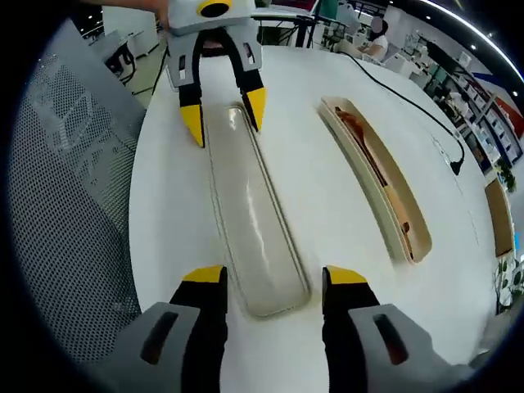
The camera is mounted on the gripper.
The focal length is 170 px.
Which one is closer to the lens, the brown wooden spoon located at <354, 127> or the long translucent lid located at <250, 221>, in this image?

The long translucent lid is the nearer one.

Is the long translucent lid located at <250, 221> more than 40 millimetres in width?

yes

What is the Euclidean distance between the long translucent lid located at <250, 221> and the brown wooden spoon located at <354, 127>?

That's roughly 7.0 inches.

